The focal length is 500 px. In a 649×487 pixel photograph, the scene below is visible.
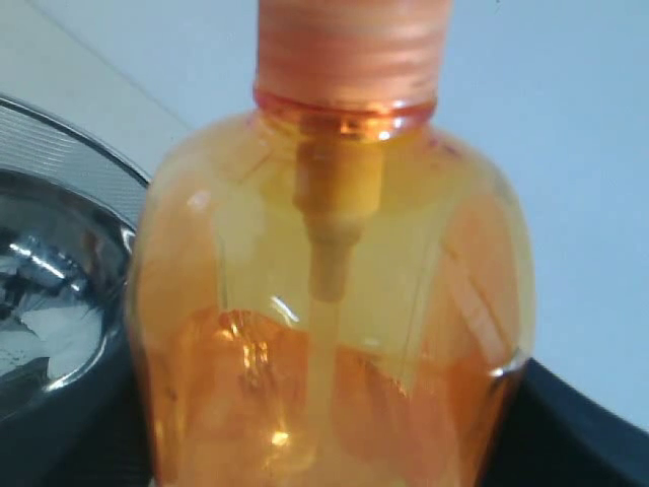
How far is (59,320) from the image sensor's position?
221mm

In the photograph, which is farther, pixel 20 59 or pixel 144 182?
pixel 20 59

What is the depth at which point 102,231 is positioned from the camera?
23.7 centimetres

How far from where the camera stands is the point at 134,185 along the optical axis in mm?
275

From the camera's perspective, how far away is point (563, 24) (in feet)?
1.29

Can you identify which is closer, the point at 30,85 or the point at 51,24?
the point at 30,85

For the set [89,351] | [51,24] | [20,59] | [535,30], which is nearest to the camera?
[89,351]

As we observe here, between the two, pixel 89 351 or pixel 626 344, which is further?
pixel 626 344

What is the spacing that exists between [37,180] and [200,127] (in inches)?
12.10

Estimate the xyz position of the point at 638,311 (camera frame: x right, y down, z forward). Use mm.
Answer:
(273, 77, 438)

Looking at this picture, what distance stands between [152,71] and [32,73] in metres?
0.12

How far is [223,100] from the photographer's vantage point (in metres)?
0.52

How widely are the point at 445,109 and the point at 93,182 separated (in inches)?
11.91

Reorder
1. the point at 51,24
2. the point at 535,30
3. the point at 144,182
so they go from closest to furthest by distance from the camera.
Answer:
1. the point at 144,182
2. the point at 535,30
3. the point at 51,24

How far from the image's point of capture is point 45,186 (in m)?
0.24

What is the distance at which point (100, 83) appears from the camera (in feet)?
1.70

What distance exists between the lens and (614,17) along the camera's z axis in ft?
1.24

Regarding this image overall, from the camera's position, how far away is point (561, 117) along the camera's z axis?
16.27 inches

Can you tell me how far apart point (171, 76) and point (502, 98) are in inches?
13.18

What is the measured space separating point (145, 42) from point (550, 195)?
43.1cm

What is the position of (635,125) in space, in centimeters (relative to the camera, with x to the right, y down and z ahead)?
(24.4, -7.7, 39.5)

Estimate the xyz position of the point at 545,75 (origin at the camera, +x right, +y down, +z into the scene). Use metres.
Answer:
(0.179, -0.120, 0.409)

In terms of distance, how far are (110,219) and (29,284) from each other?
0.04 m
